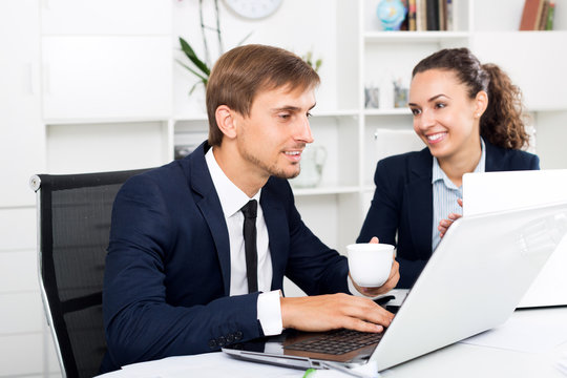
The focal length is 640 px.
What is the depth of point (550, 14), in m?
3.652
